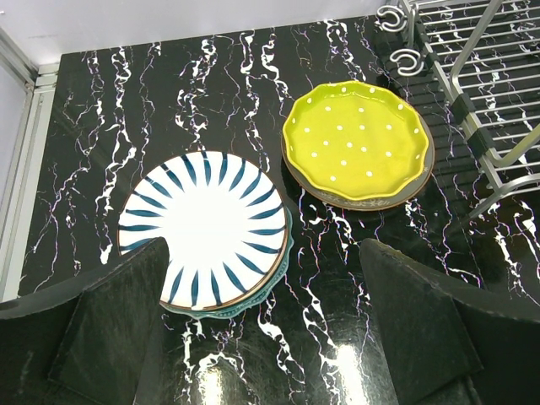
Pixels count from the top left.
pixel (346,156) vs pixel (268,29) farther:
Pixel (268,29)
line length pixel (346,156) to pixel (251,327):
10.0 in
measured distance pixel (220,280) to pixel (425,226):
10.9 in
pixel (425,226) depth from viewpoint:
17.2 in
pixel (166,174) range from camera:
16.8 in
